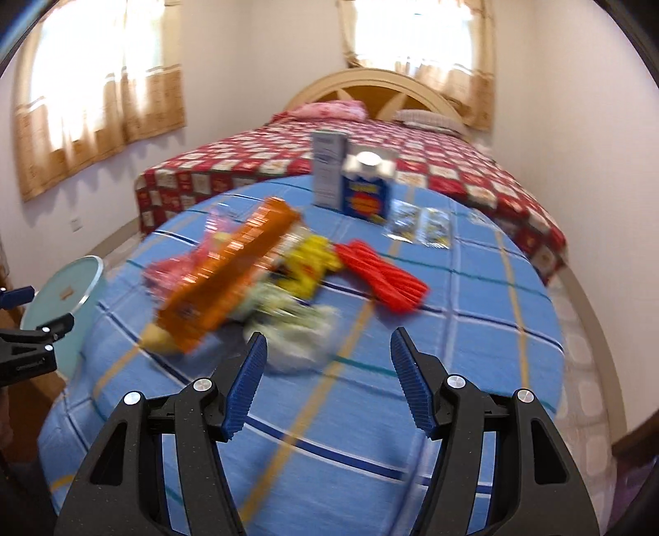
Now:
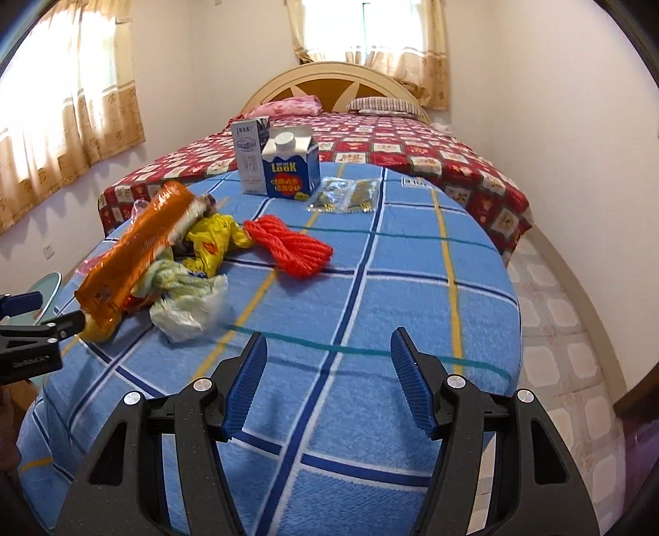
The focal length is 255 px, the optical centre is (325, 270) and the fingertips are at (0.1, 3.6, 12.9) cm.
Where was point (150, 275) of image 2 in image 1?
[248, 298]
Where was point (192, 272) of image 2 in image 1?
[294, 297]
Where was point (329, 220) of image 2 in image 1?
[410, 251]
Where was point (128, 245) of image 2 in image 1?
[226, 261]
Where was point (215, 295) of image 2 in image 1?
[326, 327]
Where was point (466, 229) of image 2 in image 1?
[528, 277]
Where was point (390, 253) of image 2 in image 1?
[470, 295]
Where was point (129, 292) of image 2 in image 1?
[223, 314]
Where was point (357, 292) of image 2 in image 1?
[448, 332]
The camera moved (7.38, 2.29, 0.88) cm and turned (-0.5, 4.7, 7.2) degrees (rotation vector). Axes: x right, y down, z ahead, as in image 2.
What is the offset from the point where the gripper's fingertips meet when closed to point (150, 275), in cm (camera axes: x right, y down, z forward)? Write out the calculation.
Same point in image 1: (248, 298)
Lens distortion: too large to triangulate
Estimated depth ~ 17.3 cm
Right of the camera ~ -14.4 cm
Down from the camera ~ 0.4 cm
From the fingertips = (right, down, depth) - fingertips = (-14.4, 0.4, 17.3) - (0.1, 3.6, 12.9) = (-14.5, -3.2, 4.4) cm
Is that point where the fingertips would close? no
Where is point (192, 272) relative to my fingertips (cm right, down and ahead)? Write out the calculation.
Same point in image 1: (294, 297)
Lens distortion: too large to triangulate
Estimated depth ~ 19.0 cm
Right of the camera ~ -11.0 cm
Down from the camera ~ 0.1 cm
From the fingertips = (right, down, depth) - fingertips = (-11.0, 0.1, 19.0) - (0.1, 3.6, 12.9) = (-11.1, -3.5, 6.1) cm
Is that point where the fingertips would close? no
